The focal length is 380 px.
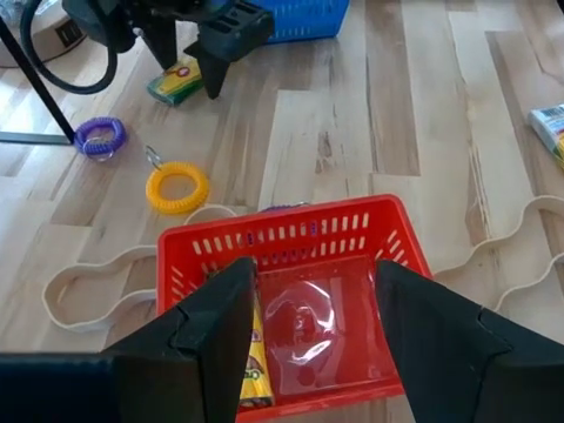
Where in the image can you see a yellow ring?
[175, 187]

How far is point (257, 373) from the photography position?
200mm

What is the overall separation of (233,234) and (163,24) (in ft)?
0.79

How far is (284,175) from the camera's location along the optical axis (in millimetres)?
326

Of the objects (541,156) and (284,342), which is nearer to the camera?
(284,342)

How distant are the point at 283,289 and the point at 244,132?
161 mm

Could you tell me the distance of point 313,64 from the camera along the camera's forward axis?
409 mm

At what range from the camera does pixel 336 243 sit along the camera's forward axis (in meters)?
0.27

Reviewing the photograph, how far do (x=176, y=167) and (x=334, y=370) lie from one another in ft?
0.68

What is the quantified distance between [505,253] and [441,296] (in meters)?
0.24

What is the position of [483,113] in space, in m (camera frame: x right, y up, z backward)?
(0.189, 0.092, -0.357)

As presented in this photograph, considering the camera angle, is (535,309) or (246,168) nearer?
(535,309)

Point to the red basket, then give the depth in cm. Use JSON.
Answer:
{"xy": [289, 240], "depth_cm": 25.5}

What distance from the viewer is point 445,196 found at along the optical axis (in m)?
0.31

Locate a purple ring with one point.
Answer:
[102,134]

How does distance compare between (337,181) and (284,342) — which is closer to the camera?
(284,342)

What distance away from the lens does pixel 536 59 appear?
39.8 centimetres

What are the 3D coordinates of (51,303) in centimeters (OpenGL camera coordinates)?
(-16.4, -6.5, -26.6)

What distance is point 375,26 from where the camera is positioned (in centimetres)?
44.2

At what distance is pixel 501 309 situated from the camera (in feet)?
0.83
